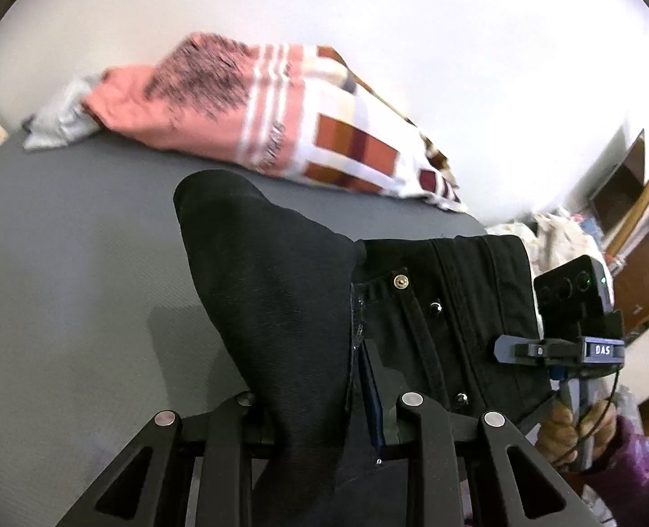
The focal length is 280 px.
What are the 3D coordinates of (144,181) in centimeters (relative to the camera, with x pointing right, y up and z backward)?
(-23.3, 10.8, -29.0)

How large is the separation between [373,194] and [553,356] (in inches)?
16.75

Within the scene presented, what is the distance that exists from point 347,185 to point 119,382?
41.3 cm

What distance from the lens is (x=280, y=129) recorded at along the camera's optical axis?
1.121ft

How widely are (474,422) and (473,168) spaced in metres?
0.849

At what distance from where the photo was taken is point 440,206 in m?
0.613

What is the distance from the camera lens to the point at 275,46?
0.370 meters

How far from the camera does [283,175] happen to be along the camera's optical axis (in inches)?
15.54

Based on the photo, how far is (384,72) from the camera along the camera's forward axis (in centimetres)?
46.5

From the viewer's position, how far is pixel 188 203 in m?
0.129

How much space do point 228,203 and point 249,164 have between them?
0.917 feet

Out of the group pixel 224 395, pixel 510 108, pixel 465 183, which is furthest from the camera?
pixel 465 183

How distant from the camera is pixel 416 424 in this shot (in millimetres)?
69

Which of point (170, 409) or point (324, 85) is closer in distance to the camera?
point (170, 409)

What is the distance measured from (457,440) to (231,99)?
0.413 meters

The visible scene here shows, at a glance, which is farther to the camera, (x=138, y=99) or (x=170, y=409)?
(x=138, y=99)

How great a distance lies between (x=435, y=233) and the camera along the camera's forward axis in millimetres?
532

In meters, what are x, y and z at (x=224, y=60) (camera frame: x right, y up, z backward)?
(-0.154, 0.314, -0.320)

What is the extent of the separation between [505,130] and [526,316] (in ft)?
2.431

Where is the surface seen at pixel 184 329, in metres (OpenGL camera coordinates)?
(-0.120, -0.056, -0.210)

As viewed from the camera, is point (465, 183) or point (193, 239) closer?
point (193, 239)

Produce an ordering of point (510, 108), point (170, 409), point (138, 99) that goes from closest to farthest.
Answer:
point (170, 409) → point (138, 99) → point (510, 108)

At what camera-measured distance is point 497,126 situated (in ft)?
1.991
